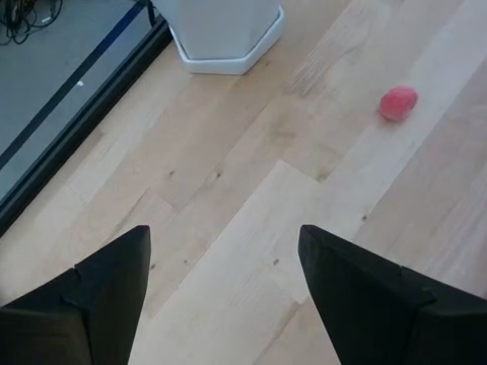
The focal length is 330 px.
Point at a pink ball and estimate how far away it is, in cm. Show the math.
Position in the image: (399, 100)
Opposite edges: (388, 92), (409, 113)
Span in the image = √((409 − 388)² + (113 − 92)²) = 30 px
Real span ≈ 2.7 cm
Distance from the camera = focal length × real span ÷ span in the image = 330 × 2.7 ÷ 30 = 29.7 cm
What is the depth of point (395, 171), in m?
0.286
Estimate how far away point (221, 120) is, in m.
0.356
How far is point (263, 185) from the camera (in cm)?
31.8
